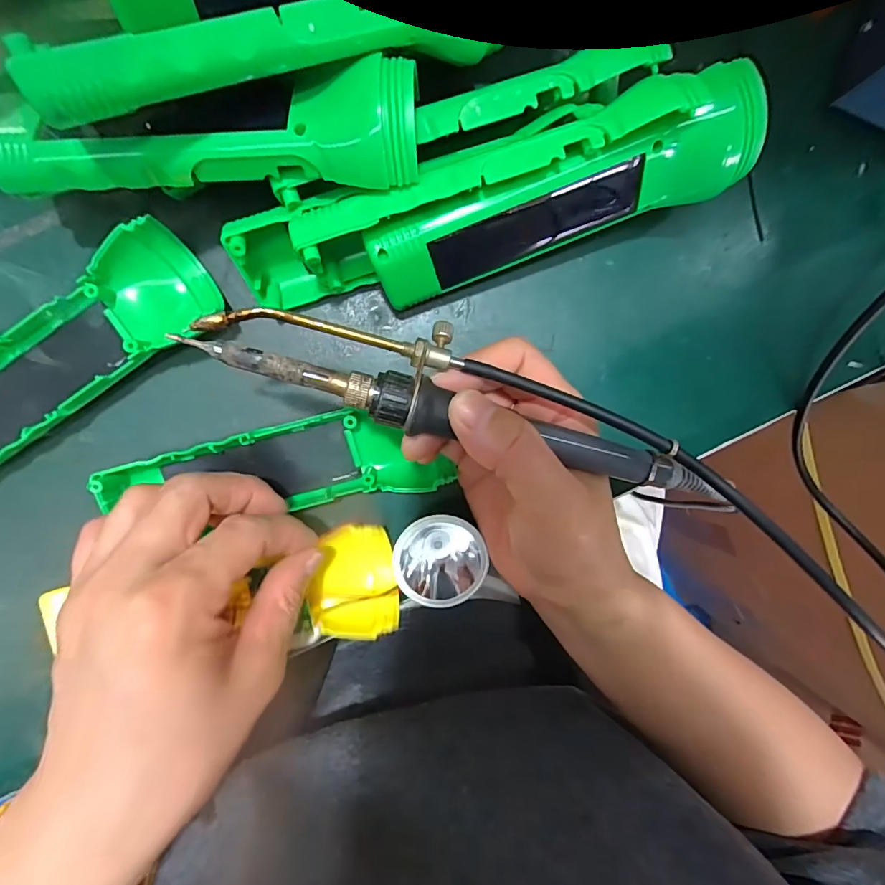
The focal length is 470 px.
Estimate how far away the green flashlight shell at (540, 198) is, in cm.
20.6
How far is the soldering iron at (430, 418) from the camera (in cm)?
17.0
